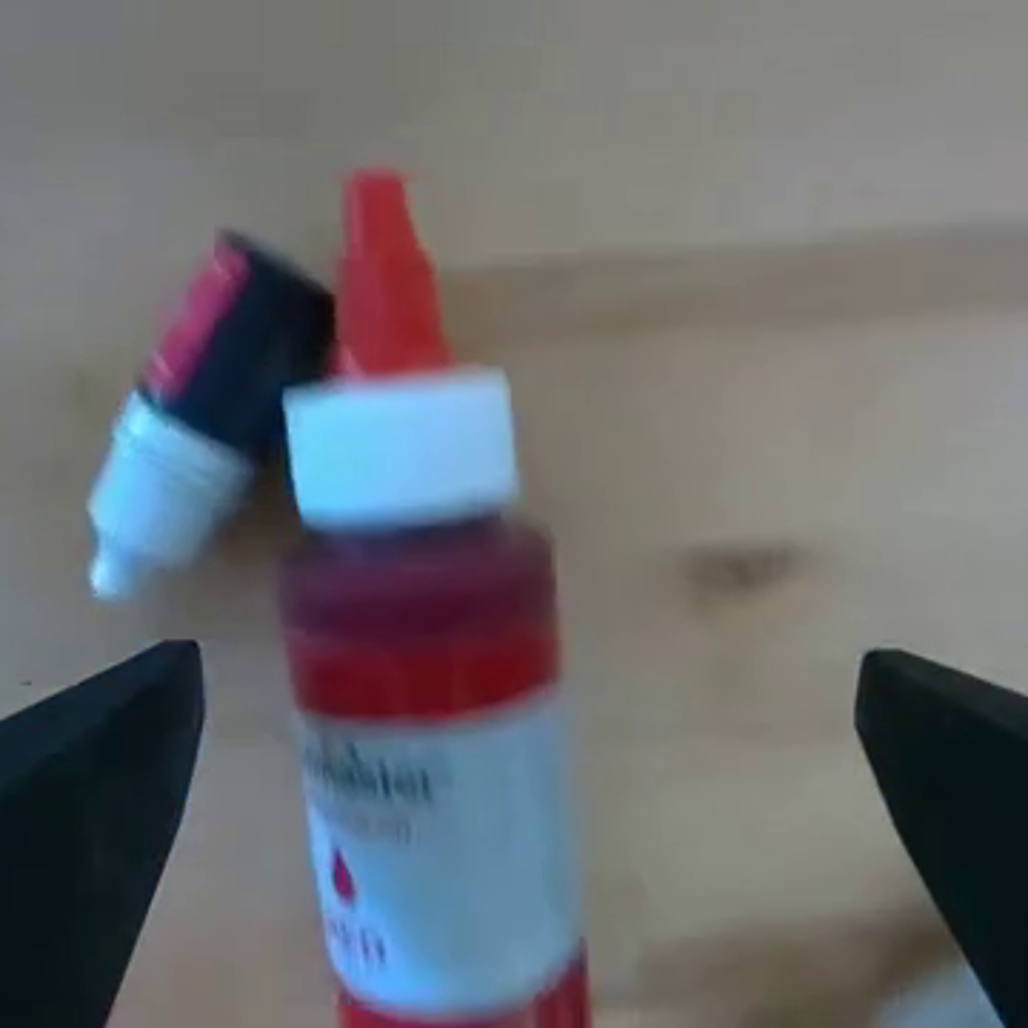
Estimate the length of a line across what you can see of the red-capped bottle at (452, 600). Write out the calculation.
Physical size ≈ 3.2 cm
Endpoints: (285, 615), (552, 592)
Apparent size = √((552 − 285)² + (615 − 592)²) = 268 px
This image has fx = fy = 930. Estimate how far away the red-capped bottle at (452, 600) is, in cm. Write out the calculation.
Depth = focal length × physical size ÷ apparent size = 930 × 3.2 ÷ 268 = 11.1 cm
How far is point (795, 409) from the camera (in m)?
0.14
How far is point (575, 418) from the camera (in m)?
0.13
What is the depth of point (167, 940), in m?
0.14
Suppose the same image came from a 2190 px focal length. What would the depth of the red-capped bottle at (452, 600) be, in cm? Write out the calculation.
Depth = focal length × physical size ÷ apparent size = 2190 × 3.2 ÷ 268 = 26.1 cm
